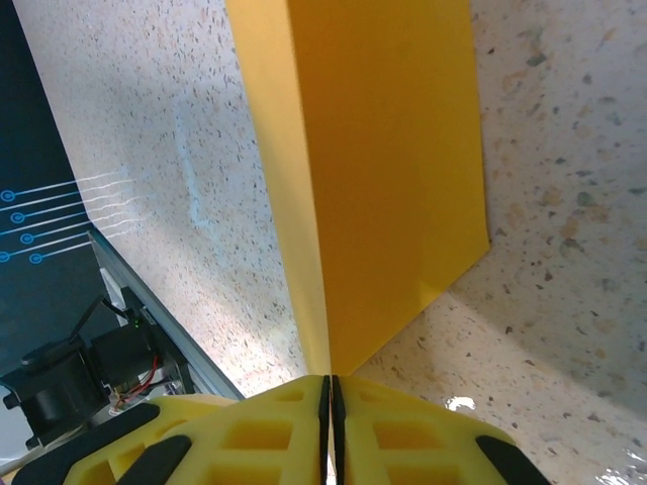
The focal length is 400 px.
How much larger is the depth of the spot at pixel (49, 273) than that of the spot at pixel (336, 146)?
The spot at pixel (49, 273) is farther by 60.6 centimetres.
Judging from the image, how far is the spot at pixel (220, 129) from the spot at pixel (336, 146)?
I get 12.2 centimetres.
I'd like the distance from the camera to the spot at pixel (168, 378).
48.4 centimetres, roughly.
From the camera, how far is the spot at pixel (110, 277)?
Its depth is about 65.7 centimetres.
closest to cam between the spot at pixel (35, 162) and the spot at pixel (220, 129)?
The spot at pixel (220, 129) is closest.
Give the depth of the spot at pixel (52, 359) relative to the camera.
The camera is 39.8 centimetres from the spot at pixel (52, 359).
Distance of the spot at pixel (49, 273) relative to the spot at pixel (52, 359)?
35.1 centimetres or so.
Give the 3D distance separating the spot at pixel (168, 378) and the spot at pixel (35, 162).
They're about 42.0 centimetres apart.
